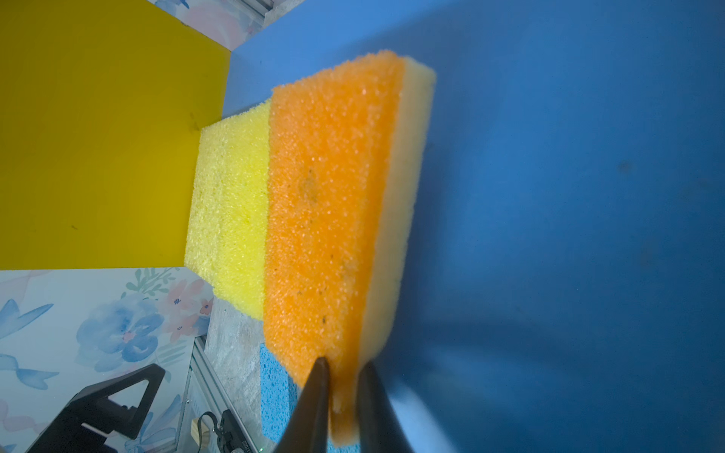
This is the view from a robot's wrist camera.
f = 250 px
How far does pixel (175, 192) lie from the point of view of this shot in inches? Leave out the unit.
9.1
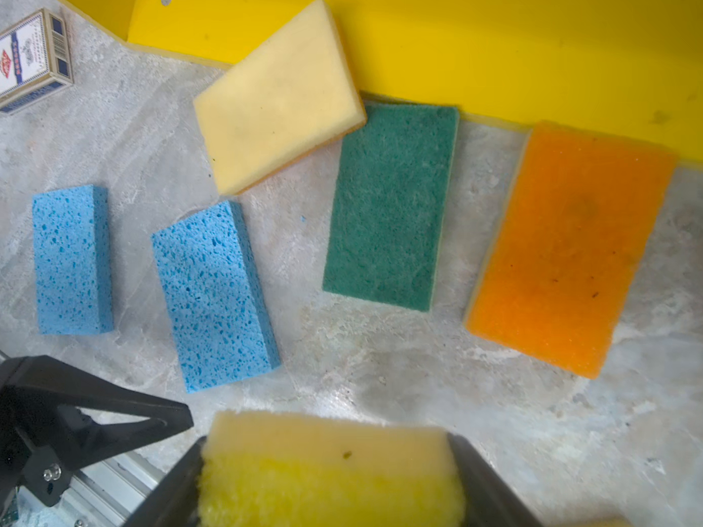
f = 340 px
How far does pixel (295, 278) lie from the point of view of this shot in inches? Leave out the unit.
9.8
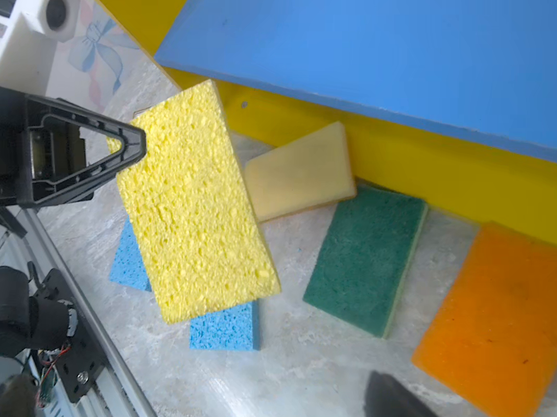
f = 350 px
How far does pixel (541, 315) lie from the point of view of this shot in inches? Leave out the unit.
11.1
